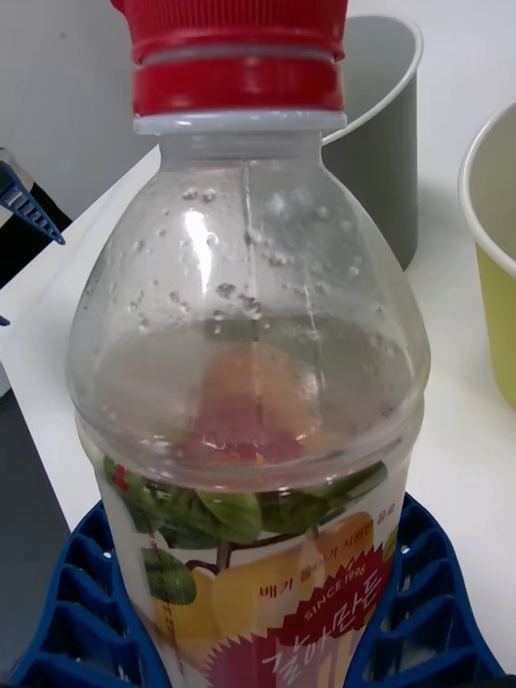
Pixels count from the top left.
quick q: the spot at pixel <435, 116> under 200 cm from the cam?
Yes
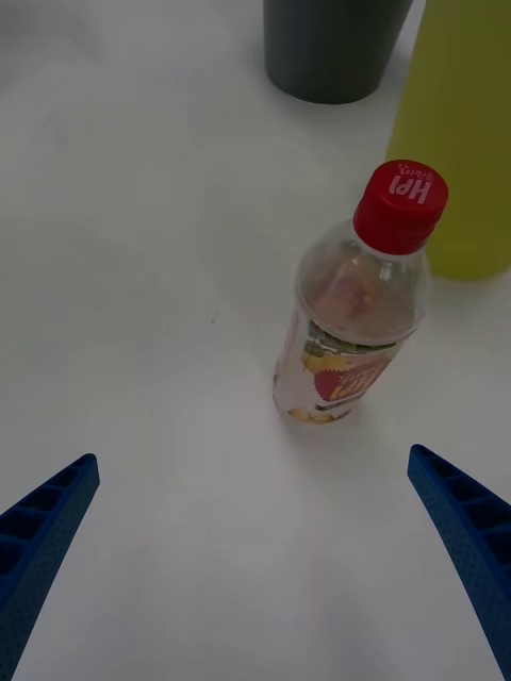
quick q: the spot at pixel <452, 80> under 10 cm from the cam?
No
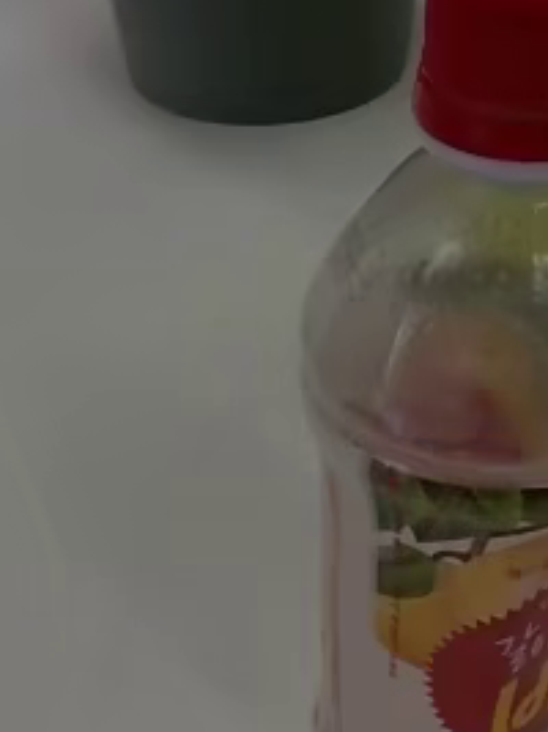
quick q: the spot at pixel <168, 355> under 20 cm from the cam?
No
